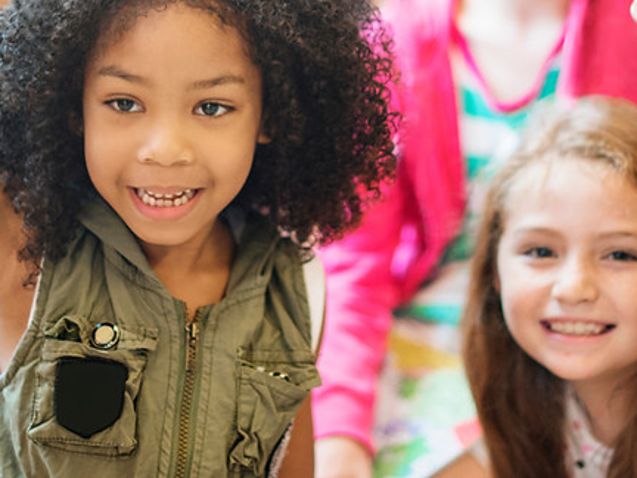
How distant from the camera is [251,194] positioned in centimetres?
107

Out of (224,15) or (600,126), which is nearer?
(224,15)

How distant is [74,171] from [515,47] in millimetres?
698

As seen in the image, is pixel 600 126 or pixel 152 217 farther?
pixel 600 126

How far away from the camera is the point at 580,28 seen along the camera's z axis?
1384 millimetres

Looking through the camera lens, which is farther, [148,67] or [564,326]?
[564,326]

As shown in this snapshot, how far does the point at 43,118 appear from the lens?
96cm

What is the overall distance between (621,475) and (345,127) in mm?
432

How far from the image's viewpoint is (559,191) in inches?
43.3

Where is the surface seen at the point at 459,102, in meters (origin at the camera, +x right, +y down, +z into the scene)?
(0.18, -0.18, 1.48)

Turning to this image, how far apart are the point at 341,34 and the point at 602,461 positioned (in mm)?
505

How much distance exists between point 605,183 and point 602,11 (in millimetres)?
389

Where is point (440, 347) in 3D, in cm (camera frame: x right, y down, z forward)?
(15, 14, 145)

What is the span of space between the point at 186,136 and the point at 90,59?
106 mm

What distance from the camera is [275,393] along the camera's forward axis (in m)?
1.01

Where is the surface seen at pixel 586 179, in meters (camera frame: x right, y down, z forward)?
(0.26, -0.06, 1.09)

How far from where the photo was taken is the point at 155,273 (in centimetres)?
101

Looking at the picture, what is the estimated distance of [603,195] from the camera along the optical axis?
108 cm

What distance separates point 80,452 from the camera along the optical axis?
3.17 ft

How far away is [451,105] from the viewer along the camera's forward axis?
4.76ft

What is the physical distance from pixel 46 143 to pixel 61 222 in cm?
7
